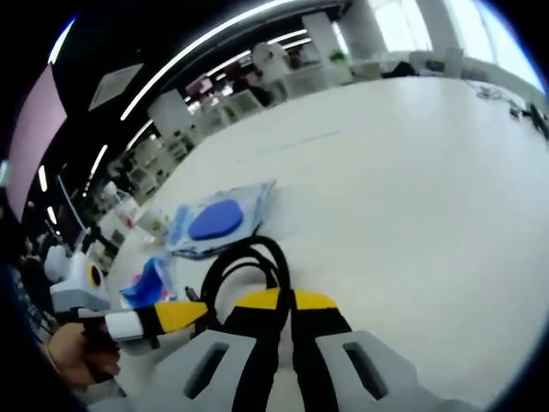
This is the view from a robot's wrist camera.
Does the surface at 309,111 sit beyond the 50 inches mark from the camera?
no
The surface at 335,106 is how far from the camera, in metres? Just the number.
0.498
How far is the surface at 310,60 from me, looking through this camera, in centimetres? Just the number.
380.1
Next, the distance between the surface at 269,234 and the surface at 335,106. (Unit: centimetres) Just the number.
49.0
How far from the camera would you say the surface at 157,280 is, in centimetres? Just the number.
22.0
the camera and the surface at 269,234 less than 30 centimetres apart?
yes
